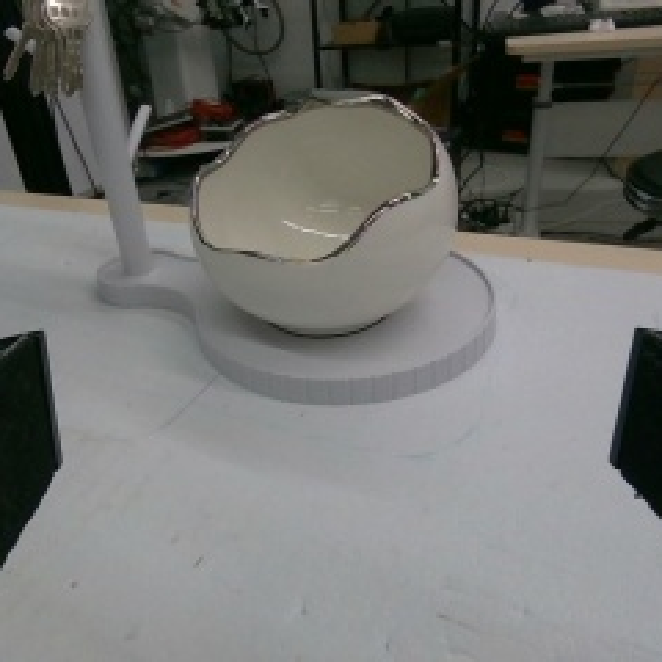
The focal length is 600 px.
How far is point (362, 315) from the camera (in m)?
0.278
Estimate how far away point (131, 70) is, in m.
2.908
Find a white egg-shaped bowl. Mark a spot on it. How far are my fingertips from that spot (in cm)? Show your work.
Where the fingertips would meet: at (317, 365), depth ≈ 11.2 cm
White egg-shaped bowl: at (324, 197), depth ≈ 32.8 cm
Forward = object depth − fingertip depth = 32.8 − 11.2 = 21.6 cm
Right of the fingertips ≈ 2.1 cm
Down from the fingertips ≈ -7.9 cm
Total distance = √(forward² + right² + down²) = √(21.6² + 2.1² + (-7.9)²) = 23.1 cm
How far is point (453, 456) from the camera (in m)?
0.244
